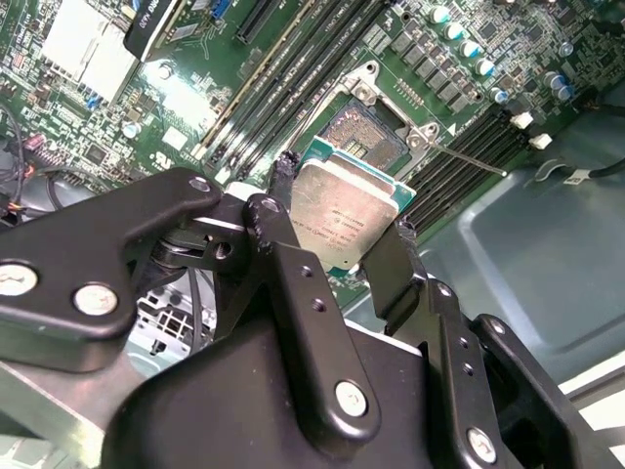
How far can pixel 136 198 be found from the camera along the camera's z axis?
3.53 inches

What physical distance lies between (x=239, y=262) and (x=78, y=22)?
19.1cm

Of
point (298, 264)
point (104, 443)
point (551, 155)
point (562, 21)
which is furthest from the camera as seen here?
point (551, 155)

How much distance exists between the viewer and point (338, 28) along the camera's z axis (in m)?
0.218

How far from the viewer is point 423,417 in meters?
0.075

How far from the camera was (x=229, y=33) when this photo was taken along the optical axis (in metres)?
0.222

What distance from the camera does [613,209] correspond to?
193 millimetres

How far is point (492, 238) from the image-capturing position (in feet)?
0.811

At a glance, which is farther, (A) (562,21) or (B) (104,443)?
(A) (562,21)

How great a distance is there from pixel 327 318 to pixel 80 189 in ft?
0.909

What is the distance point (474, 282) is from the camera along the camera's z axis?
0.235 metres

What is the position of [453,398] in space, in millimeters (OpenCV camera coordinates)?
(28, 32, 75)

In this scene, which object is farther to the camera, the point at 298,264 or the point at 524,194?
the point at 524,194

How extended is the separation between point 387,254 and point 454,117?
144mm

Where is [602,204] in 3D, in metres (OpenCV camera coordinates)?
(0.152, -0.015, 0.199)

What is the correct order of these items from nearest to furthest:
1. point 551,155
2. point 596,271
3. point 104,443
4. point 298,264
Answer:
1. point 104,443
2. point 298,264
3. point 596,271
4. point 551,155

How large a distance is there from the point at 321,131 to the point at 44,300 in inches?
8.30

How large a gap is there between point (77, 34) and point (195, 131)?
0.265 ft

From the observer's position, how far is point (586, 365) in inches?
6.04

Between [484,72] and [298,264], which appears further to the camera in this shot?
[484,72]

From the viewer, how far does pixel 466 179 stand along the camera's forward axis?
26.5 cm

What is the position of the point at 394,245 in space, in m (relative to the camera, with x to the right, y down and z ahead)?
(0.030, 0.005, 0.141)
